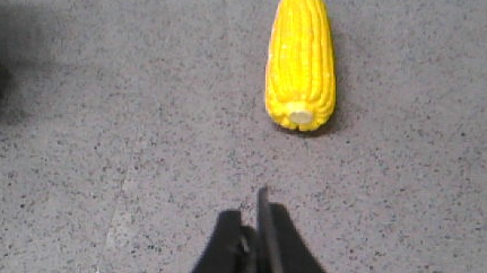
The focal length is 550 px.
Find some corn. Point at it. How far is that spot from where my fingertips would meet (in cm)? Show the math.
Where the fingertips would meet: pixel (258, 250), depth ≈ 11.7 cm
Corn: pixel (298, 71), depth ≈ 39.6 cm
Forward = object depth - fingertip depth = 39.6 - 11.7 = 27.9 cm
Right of the fingertips ≈ 3.6 cm
Down from the fingertips ≈ -5.1 cm
Distance = √(forward² + right² + down²) = √(27.9² + 3.6² + (-5.1)²) = 28.6 cm
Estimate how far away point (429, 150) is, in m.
0.39
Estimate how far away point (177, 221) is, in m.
0.35
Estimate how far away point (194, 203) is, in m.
0.36
